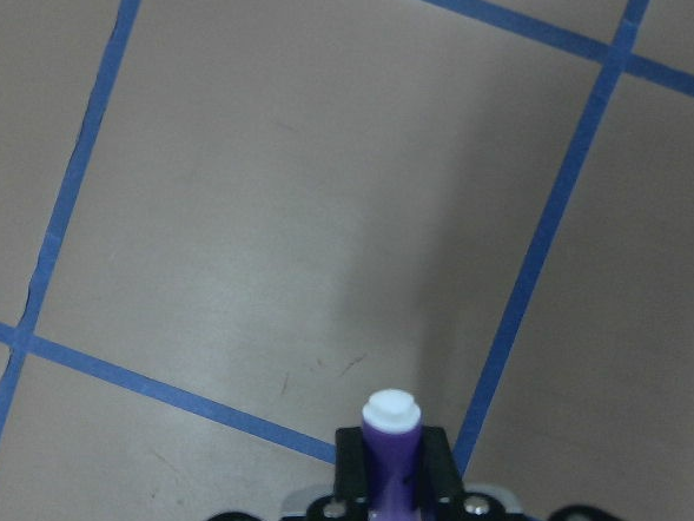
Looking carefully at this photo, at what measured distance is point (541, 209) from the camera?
0.914ft

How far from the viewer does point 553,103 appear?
0.276 m

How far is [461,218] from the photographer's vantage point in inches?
11.04

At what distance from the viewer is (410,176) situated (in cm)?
28.0

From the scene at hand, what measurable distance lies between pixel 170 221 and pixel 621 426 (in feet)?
0.849

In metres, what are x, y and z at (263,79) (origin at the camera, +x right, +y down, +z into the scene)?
(-0.043, -0.093, 0.281)

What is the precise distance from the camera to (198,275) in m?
0.287

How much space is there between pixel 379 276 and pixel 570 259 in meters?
0.098

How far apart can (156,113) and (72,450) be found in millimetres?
187

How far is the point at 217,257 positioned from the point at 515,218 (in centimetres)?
15.5

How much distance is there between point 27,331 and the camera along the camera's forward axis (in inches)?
11.52

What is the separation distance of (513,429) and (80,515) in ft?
0.783

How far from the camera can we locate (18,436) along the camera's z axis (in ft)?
0.971

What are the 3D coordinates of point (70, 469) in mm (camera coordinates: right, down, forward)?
(-151, 114, 296)

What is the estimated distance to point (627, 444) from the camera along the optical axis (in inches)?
11.18

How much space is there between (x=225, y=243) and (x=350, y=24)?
0.129m

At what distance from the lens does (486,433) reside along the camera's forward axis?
0.940 ft

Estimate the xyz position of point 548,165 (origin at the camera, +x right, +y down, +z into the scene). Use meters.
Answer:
(0.102, -0.048, 0.277)
